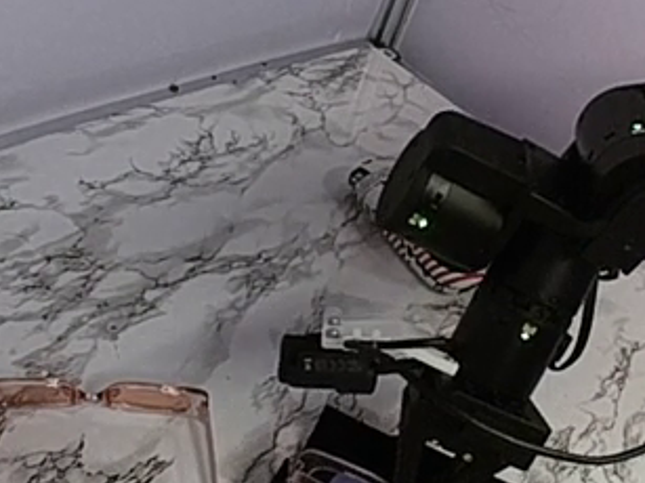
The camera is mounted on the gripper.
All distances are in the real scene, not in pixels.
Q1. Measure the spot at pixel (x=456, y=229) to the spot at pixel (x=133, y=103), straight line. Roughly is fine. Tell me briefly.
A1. Approximately 44 cm.

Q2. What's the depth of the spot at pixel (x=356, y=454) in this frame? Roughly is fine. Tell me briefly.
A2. Around 44 cm.

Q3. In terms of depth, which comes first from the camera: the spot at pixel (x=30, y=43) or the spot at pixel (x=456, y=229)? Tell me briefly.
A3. It's the spot at pixel (x=456, y=229).

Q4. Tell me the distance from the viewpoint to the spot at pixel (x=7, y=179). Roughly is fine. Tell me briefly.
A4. Roughly 56 cm.

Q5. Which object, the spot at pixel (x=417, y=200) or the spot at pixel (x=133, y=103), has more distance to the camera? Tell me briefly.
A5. I think the spot at pixel (x=133, y=103).

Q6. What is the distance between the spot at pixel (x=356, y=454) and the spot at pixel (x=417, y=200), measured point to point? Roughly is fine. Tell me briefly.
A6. Roughly 18 cm.

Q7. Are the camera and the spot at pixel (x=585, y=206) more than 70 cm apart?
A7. No.

